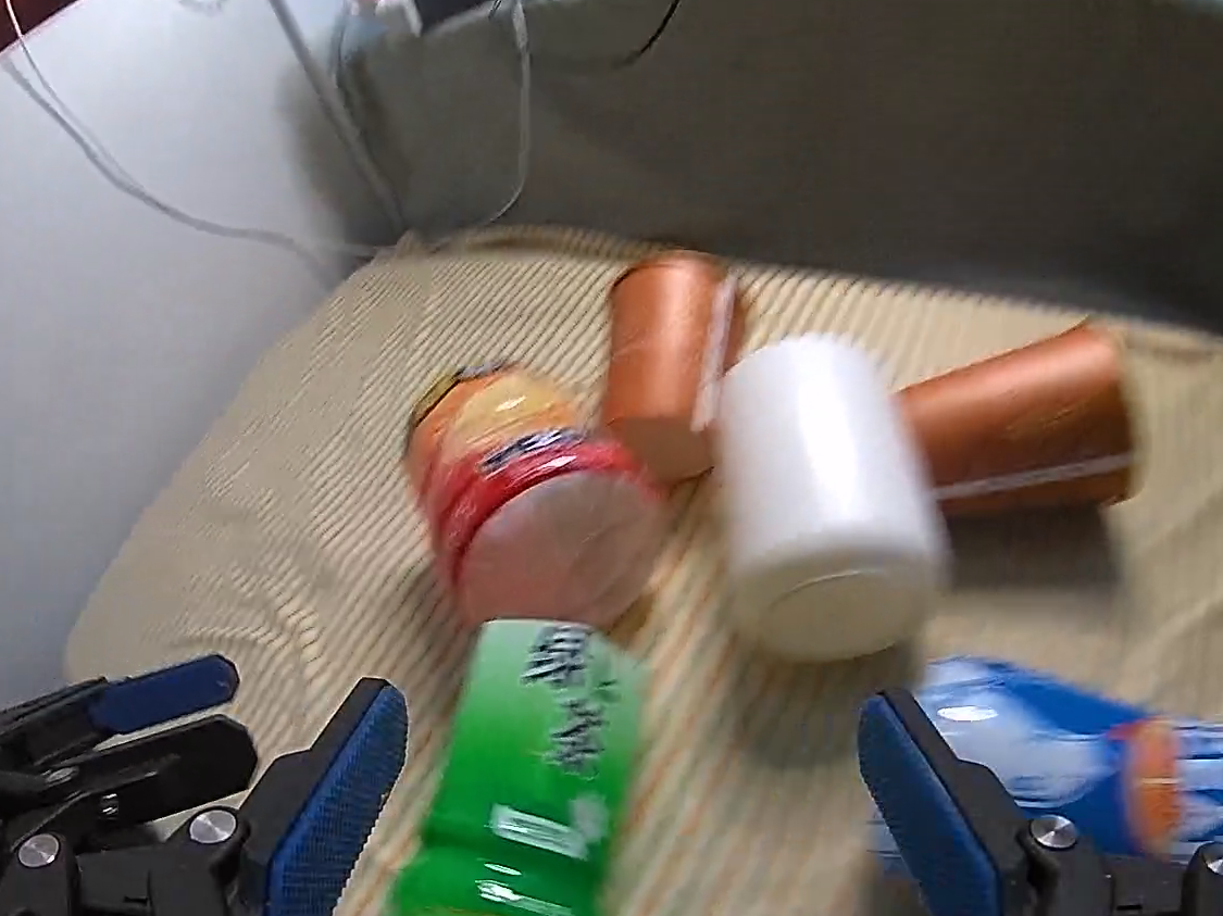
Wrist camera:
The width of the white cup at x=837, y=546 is 0.067 m.
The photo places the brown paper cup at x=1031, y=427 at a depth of 0.198 m.
